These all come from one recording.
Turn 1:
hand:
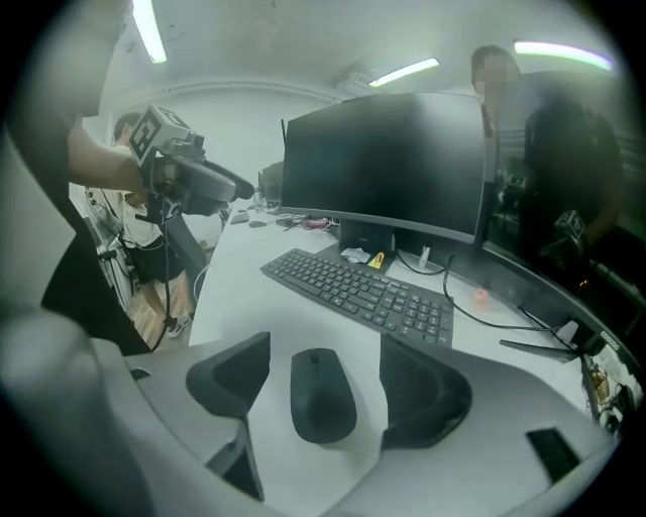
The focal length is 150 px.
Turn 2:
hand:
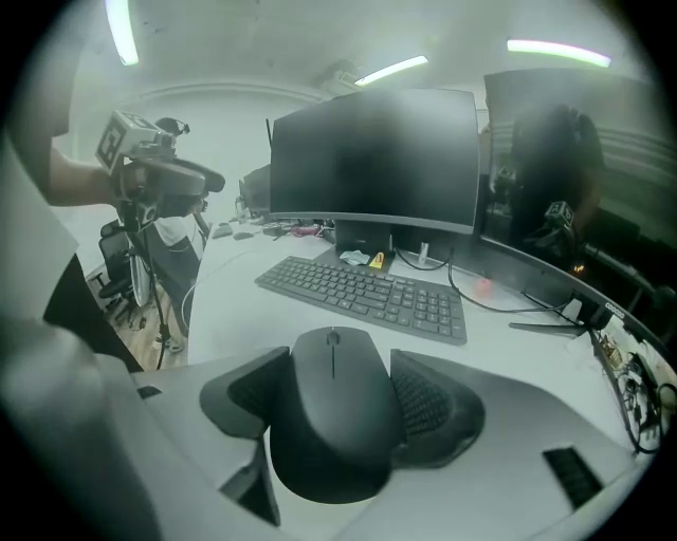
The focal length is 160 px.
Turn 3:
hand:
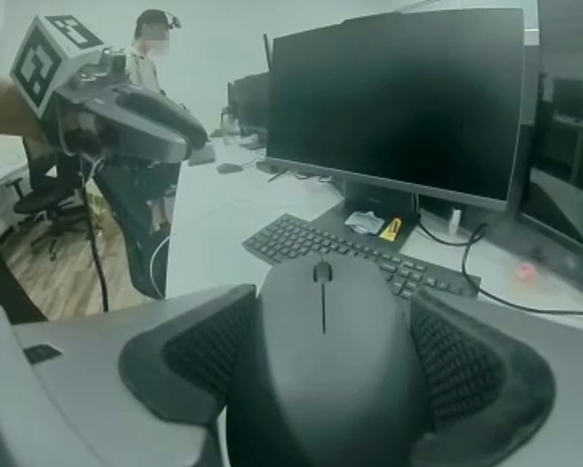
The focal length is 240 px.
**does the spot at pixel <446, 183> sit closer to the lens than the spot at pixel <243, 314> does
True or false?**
false

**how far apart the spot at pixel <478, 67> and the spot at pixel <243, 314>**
429 mm

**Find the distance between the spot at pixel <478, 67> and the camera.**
242 mm

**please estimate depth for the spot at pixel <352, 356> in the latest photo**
90 mm

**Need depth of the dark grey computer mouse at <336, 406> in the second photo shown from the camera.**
69 mm

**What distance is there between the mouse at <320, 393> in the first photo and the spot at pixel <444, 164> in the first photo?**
410 mm

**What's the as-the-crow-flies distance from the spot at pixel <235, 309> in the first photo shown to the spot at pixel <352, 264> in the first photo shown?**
291 mm

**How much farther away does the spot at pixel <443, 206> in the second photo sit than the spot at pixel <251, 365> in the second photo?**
203 mm

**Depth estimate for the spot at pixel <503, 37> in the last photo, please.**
198 mm

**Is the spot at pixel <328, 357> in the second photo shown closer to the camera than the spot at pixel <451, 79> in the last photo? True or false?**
true

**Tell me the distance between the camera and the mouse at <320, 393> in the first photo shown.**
115 mm

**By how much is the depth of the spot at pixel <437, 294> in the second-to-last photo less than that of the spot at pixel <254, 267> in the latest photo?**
199 mm

